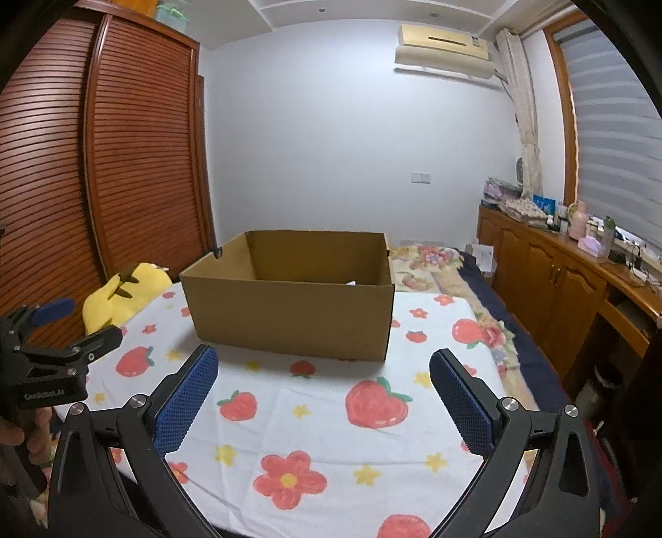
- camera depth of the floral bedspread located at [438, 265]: 1.30 m
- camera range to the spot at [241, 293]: 0.32 m
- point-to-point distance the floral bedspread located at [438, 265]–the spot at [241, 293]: 1.23 m
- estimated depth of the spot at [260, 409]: 0.27 m
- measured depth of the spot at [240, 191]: 2.23 m
